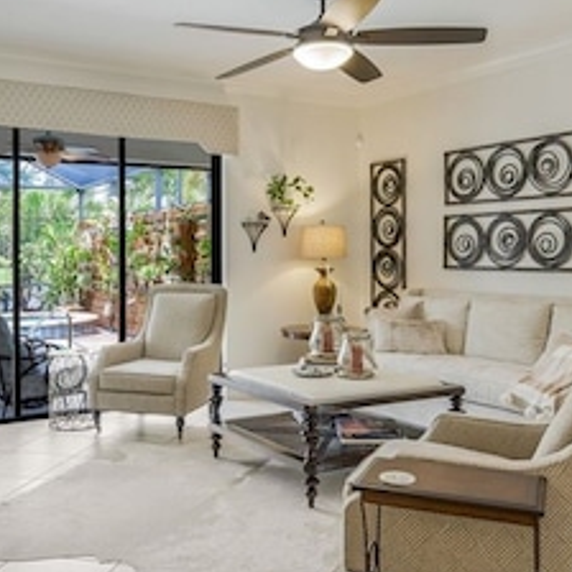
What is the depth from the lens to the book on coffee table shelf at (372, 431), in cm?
423.0
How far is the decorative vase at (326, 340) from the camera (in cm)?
446.5
